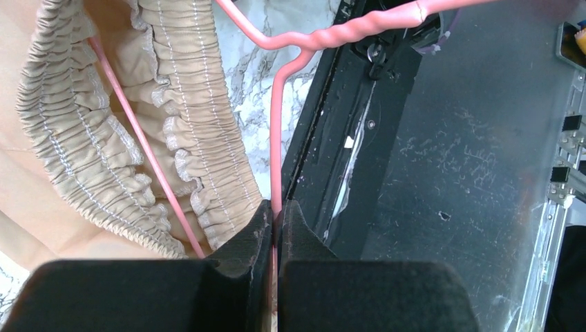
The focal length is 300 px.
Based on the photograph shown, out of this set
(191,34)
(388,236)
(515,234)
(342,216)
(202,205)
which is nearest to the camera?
(191,34)

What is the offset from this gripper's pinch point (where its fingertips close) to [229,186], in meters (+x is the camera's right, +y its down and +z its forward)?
(-0.039, -0.007, 0.060)

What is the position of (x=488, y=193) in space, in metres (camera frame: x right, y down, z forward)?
(0.331, 0.041, 0.509)

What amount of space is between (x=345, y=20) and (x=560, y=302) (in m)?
0.688

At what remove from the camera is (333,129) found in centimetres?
39.3

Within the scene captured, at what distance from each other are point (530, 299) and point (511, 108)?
1.187 feet

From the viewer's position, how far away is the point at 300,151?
0.376 meters

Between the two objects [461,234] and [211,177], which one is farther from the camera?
[461,234]

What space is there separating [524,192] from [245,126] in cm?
53.1

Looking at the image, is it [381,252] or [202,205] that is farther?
[381,252]

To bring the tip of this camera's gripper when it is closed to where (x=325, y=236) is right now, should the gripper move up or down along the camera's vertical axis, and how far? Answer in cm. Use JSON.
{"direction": "down", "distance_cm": 6.7}

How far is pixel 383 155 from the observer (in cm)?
42.2

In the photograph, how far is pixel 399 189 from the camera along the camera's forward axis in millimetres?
434

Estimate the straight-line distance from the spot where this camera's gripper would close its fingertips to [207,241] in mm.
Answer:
85

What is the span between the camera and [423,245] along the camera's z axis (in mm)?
453

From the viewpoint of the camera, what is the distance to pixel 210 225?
8.14 inches

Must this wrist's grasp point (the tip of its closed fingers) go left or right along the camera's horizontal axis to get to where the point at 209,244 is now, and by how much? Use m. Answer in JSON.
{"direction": "left", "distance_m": 0.053}

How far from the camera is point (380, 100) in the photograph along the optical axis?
0.420 meters

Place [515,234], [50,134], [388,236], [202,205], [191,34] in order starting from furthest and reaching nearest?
[515,234] → [388,236] → [202,205] → [191,34] → [50,134]

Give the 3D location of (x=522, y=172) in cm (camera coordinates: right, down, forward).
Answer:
(41.9, 0.6, 54.6)

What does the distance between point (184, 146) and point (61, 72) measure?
0.074 meters

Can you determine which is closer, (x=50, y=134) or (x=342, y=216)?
(x=50, y=134)

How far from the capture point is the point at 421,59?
45.0cm

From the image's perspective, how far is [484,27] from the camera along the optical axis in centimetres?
50.4

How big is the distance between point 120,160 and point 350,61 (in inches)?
12.65

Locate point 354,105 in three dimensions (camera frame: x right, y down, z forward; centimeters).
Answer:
(7.9, -8.7, 40.5)

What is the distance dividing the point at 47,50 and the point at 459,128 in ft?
1.689
